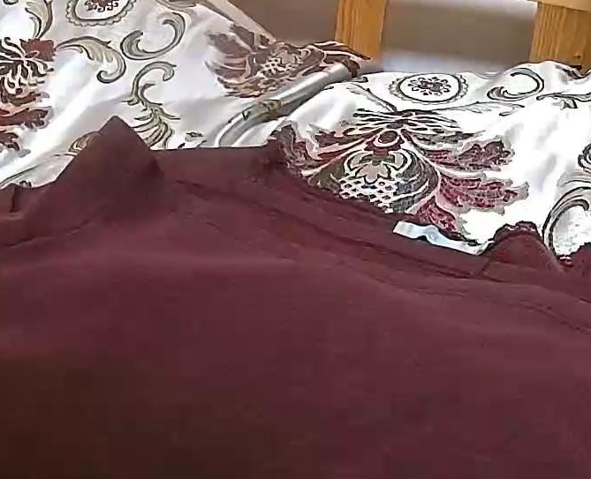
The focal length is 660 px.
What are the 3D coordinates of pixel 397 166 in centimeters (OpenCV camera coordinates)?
(6.0, -4.5, 39.3)

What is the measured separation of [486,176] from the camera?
377 millimetres

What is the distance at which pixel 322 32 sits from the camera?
661 millimetres

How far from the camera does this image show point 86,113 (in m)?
0.518

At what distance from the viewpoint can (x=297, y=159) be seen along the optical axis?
41.8 cm

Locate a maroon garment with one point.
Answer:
(349, 410)

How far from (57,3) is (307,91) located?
0.287 m

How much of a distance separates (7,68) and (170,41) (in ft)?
0.517

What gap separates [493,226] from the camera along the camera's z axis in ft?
1.167

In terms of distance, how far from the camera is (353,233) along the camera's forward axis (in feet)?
1.060

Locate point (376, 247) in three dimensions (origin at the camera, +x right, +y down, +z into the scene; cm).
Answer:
(3.9, 0.4, 31.4)

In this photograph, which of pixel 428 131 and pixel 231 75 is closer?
pixel 428 131

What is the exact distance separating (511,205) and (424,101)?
0.185 m

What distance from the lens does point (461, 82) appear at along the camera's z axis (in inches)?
21.93

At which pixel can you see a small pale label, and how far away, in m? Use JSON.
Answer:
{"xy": [423, 231], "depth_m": 0.352}

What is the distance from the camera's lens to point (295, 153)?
421 mm

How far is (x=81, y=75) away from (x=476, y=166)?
35.5 cm

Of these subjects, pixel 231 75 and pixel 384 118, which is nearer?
pixel 384 118

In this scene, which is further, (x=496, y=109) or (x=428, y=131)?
(x=496, y=109)
